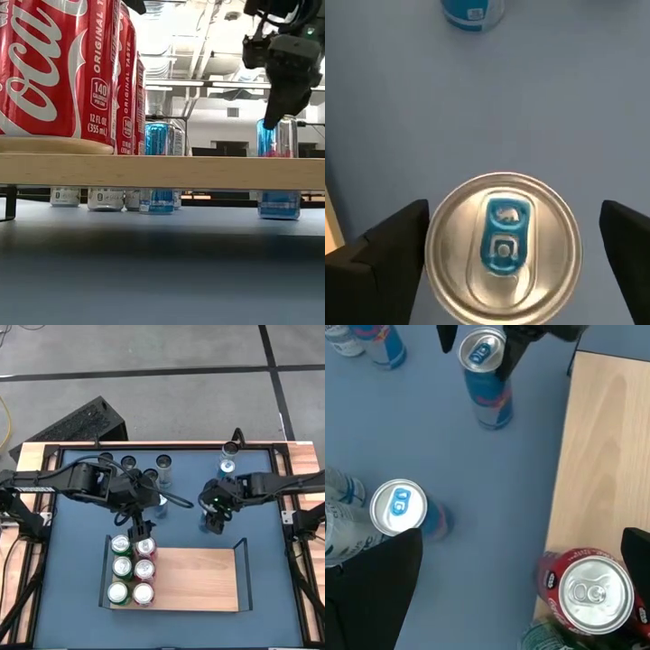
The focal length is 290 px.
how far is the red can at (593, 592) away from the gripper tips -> approximately 13.0 cm
